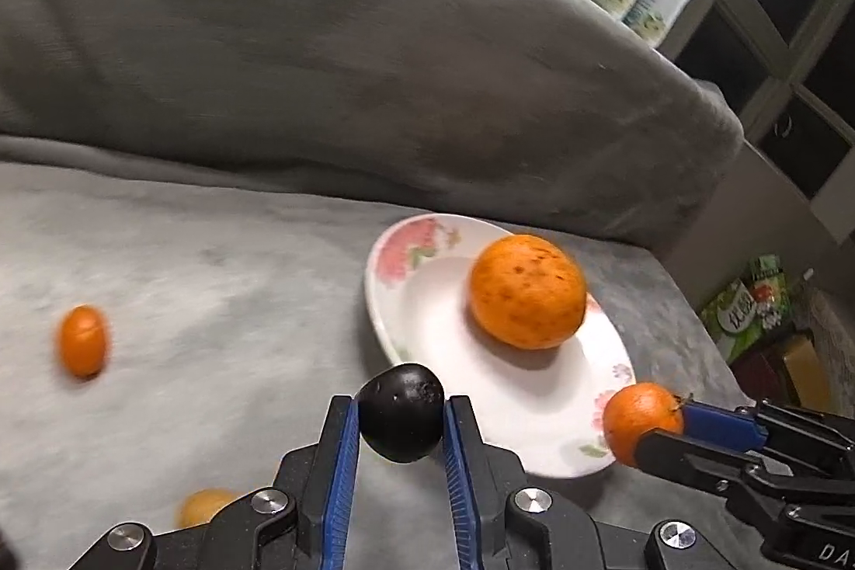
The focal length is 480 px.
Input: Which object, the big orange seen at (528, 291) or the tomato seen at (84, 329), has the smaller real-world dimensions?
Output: tomato
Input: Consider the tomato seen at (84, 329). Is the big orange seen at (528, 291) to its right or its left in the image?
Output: right
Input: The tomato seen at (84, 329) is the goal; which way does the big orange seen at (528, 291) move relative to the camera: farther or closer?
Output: closer
